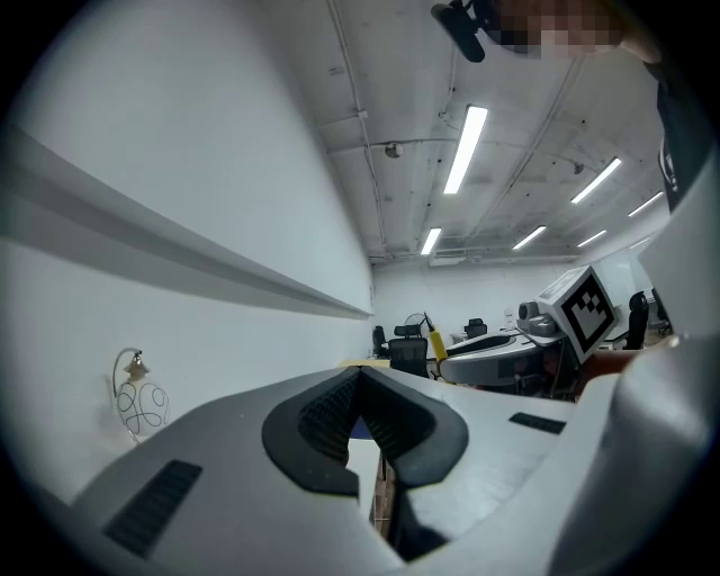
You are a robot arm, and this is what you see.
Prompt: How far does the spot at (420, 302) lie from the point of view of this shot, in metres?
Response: Looks like 4.731 m.

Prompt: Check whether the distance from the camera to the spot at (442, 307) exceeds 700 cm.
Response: No.

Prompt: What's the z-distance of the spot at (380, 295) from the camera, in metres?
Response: Roughly 5.019 m from the viewpoint.

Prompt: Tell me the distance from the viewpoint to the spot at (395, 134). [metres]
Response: 1.585 m or so.

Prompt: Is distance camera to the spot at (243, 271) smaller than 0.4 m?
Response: No.

